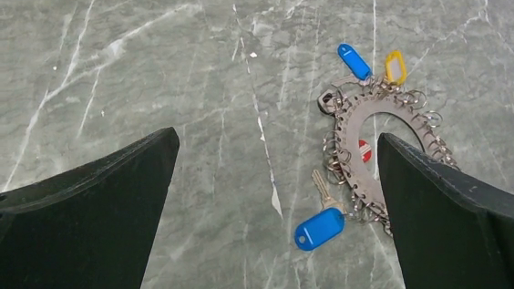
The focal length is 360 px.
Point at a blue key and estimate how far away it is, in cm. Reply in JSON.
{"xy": [321, 228], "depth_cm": 29.5}
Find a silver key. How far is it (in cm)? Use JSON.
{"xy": [329, 202], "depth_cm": 31.3}
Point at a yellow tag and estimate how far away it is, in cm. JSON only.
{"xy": [395, 68], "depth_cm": 42.0}
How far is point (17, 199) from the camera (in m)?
0.076
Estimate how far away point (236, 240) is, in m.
0.269
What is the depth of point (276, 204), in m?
0.293
